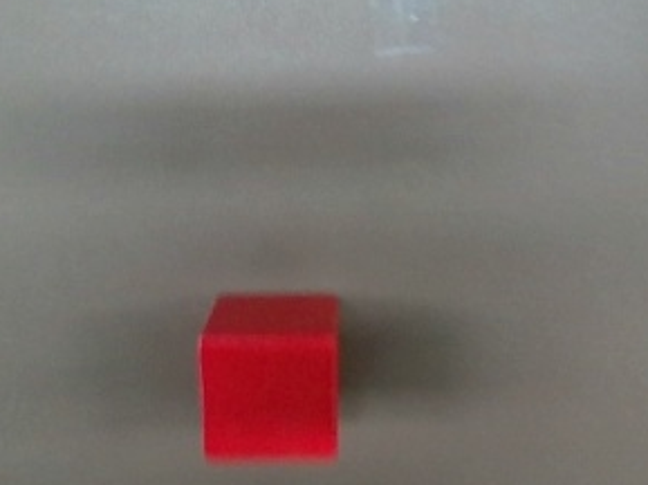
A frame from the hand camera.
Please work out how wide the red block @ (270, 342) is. 4.8 cm
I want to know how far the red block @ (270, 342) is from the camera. 30.8 cm
